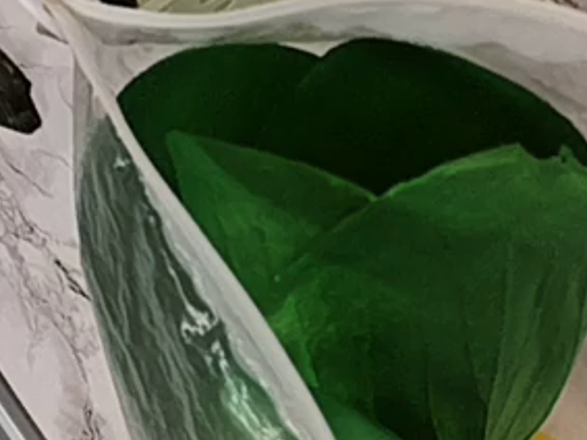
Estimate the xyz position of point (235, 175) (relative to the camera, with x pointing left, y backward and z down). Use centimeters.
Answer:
(1.0, -12.3, -0.8)

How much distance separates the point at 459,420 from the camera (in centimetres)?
13.1

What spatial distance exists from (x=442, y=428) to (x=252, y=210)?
0.056m

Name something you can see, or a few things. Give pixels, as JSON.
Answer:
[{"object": "zipper strip", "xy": [220, 270]}]

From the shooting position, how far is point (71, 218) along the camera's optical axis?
1.111 feet

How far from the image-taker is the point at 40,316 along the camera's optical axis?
0.346 m

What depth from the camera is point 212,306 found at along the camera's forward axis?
0.103 metres

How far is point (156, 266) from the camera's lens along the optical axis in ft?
0.367

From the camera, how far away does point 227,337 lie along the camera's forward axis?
10.2cm

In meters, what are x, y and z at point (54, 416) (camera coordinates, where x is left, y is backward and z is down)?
(0.123, -0.346, 0.100)

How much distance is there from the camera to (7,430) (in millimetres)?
356

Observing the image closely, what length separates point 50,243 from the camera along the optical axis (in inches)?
13.50
